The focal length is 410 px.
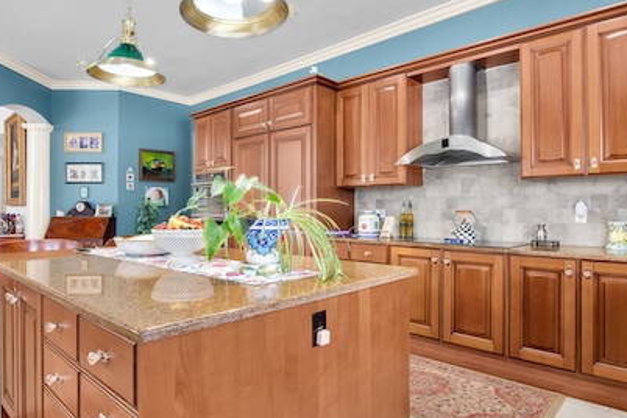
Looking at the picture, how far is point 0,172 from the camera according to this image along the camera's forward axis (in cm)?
914

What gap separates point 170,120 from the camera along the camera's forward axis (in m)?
6.29

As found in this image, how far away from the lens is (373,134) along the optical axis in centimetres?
376

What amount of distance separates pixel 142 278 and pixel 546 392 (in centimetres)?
248

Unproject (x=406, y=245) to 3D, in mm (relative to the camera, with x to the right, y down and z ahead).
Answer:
(706, 279, 3186)

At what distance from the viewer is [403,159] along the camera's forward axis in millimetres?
3415

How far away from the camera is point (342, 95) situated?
13.1 ft

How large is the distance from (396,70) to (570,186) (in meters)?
1.61

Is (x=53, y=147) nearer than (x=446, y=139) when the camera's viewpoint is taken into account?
No

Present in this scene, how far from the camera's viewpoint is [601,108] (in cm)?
256

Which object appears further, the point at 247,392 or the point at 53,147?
the point at 53,147

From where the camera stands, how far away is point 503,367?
279 centimetres

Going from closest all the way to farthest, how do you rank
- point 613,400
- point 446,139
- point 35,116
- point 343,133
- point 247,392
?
point 247,392, point 613,400, point 446,139, point 343,133, point 35,116

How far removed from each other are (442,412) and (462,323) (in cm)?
77

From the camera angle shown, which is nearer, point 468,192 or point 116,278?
point 116,278

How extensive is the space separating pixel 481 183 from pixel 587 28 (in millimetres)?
1246

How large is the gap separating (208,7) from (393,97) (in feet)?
7.11

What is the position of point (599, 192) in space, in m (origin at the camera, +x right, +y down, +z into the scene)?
(1.92, -0.11, 2.84)

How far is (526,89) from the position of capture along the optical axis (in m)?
2.84

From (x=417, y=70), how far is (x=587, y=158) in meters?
1.45

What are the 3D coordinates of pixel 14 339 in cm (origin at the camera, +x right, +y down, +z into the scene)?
(-130, 56, 175)

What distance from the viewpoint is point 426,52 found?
3.70m

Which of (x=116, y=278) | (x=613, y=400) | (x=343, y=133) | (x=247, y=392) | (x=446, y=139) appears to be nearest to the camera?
(x=247, y=392)
